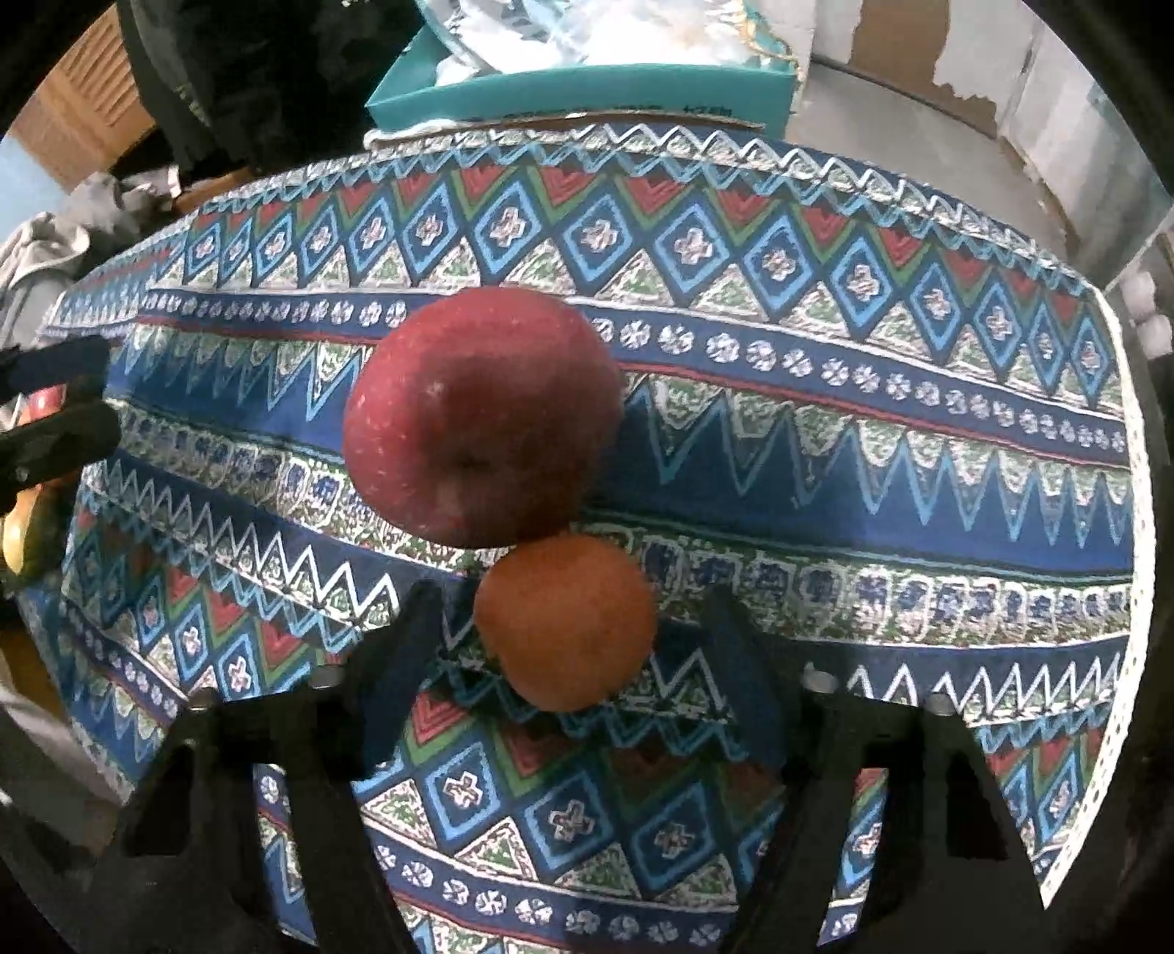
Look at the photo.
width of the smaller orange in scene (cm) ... 4.1
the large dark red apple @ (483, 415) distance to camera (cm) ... 9.2
